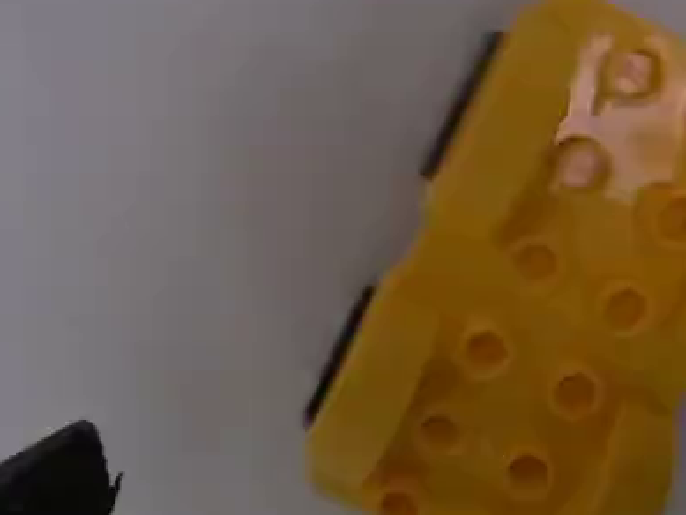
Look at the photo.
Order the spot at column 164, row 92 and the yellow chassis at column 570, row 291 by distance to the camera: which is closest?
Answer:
the yellow chassis at column 570, row 291
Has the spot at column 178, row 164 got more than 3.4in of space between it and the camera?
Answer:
yep
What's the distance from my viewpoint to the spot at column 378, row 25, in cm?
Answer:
approximately 12.1cm
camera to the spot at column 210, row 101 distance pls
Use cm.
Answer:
approximately 13.0cm
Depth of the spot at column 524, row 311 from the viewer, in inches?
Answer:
approximately 4.2in
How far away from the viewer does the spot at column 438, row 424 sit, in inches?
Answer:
approximately 4.4in
